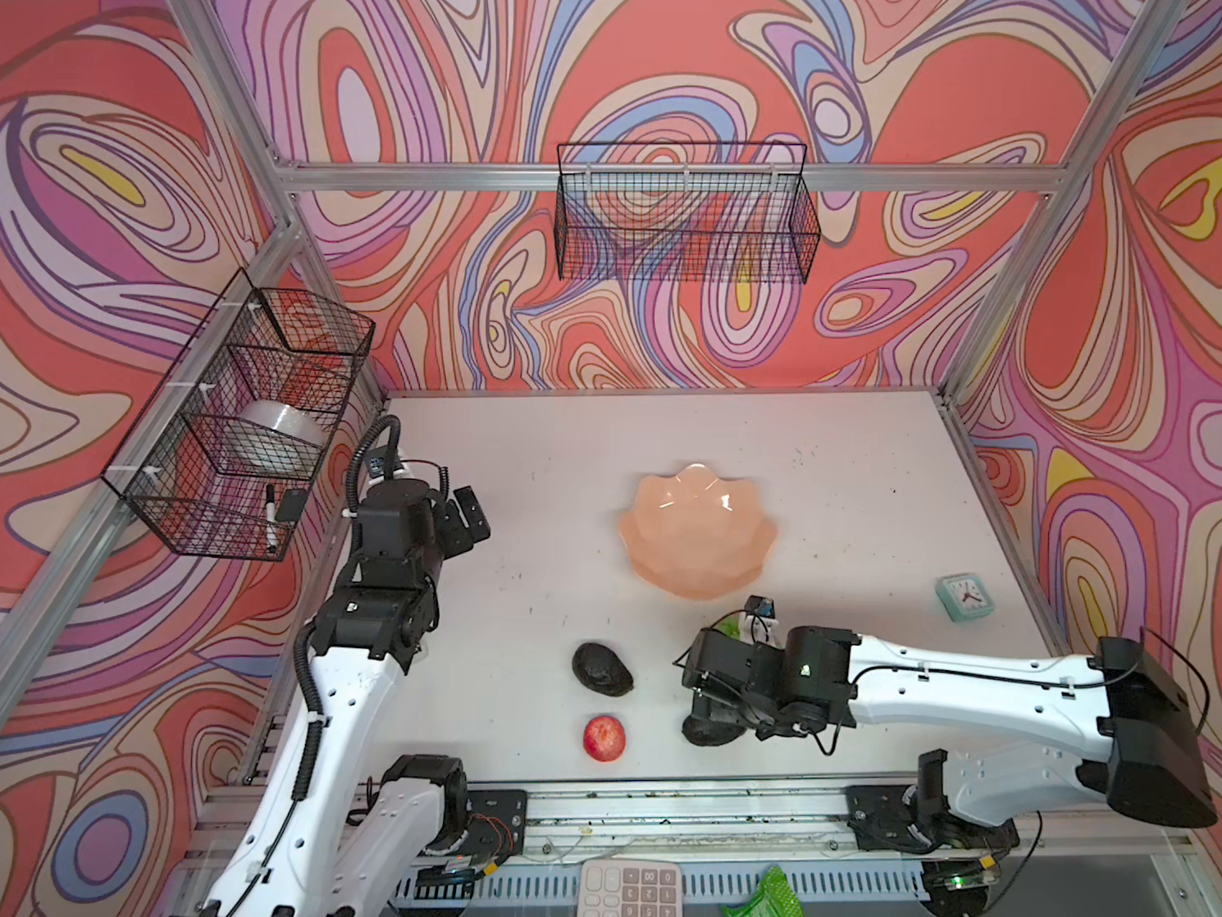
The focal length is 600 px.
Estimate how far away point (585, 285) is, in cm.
109.4
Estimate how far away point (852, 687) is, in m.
0.50
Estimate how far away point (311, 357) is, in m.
1.02
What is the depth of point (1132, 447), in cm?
81.8
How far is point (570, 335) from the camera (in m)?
1.17
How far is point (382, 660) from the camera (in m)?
0.49
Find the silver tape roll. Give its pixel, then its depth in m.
(286, 418), 0.752 m
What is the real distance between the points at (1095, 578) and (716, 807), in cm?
64.4
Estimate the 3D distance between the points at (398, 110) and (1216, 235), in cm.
105.9
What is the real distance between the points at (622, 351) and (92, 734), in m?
0.93
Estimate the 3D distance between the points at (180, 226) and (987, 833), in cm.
116.0
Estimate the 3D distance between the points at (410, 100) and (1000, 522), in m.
1.20
